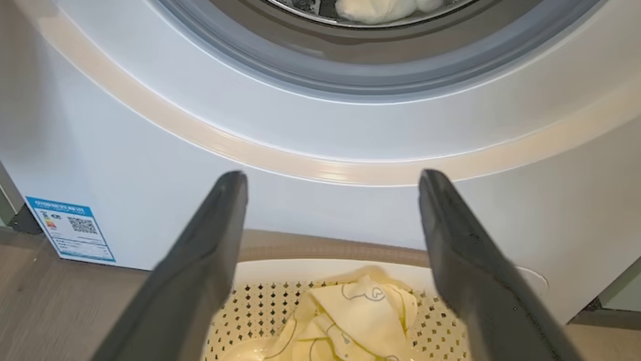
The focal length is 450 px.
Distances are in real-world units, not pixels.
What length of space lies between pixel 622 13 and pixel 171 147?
33.2 cm

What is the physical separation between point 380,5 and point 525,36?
0.411ft

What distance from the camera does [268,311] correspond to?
48.7 centimetres

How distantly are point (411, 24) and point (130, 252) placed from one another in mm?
386

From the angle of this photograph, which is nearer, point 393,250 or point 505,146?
point 505,146

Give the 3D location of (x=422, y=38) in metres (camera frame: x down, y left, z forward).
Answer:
(-0.104, -0.074, 0.318)

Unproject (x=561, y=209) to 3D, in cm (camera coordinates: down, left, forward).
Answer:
(2.4, -19.7, 36.7)

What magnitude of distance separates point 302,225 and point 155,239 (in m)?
0.166

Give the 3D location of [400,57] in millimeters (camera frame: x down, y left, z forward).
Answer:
(-87, -56, 310)

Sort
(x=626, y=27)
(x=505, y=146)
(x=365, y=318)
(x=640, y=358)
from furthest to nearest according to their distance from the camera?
1. (x=640, y=358)
2. (x=365, y=318)
3. (x=505, y=146)
4. (x=626, y=27)

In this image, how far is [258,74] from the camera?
320 mm

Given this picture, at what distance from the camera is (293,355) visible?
17.95 inches

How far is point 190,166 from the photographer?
38.1 centimetres

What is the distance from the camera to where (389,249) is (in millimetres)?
436

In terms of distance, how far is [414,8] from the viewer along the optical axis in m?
0.344

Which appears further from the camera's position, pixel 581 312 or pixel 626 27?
pixel 581 312

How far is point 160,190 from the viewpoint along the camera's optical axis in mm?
414

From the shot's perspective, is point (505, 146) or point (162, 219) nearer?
point (505, 146)

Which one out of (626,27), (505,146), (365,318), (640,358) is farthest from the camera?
(640,358)

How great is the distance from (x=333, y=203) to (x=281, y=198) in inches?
1.78

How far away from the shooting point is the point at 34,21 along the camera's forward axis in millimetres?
288

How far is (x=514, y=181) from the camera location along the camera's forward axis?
34.7 cm

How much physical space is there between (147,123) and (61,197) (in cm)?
16.8
